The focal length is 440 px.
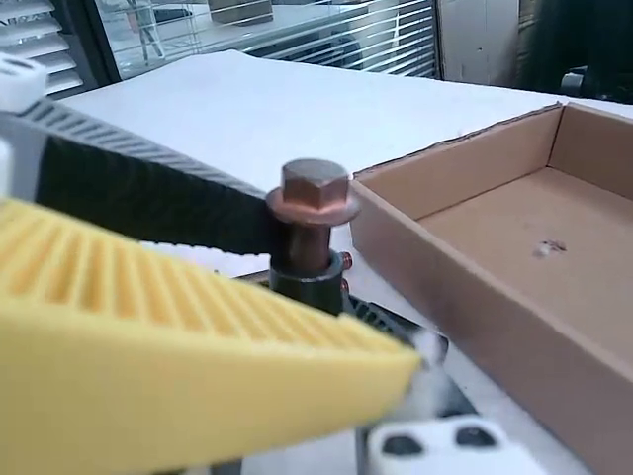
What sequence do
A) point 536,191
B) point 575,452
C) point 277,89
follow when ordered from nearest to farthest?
point 575,452, point 536,191, point 277,89

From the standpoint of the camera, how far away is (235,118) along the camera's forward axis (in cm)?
50.2

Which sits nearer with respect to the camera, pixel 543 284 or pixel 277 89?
pixel 543 284

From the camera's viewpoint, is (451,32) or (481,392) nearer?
(481,392)

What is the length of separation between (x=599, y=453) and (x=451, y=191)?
161mm

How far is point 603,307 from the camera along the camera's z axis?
0.20 metres

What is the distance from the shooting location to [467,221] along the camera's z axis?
0.868ft

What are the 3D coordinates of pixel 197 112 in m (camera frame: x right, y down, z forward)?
(-0.153, -0.150, 0.534)

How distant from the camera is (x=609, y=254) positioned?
0.23 m

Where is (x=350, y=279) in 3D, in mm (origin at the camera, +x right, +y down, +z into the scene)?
(13, 22, 236)

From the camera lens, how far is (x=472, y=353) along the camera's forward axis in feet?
0.59

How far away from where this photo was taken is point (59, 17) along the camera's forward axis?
0.66 m

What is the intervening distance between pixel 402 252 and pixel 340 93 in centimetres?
39.3

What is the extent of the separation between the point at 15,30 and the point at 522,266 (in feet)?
2.43

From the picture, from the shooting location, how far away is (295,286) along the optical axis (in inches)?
4.84

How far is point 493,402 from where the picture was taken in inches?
6.57

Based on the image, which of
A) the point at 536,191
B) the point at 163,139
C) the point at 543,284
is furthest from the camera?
the point at 163,139

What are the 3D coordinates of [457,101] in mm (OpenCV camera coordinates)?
(144, -148, 486)

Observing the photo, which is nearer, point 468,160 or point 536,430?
point 536,430

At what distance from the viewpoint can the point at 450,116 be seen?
0.45m

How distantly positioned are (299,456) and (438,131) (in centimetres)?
33.6

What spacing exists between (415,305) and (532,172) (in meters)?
0.15

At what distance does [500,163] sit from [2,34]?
703mm
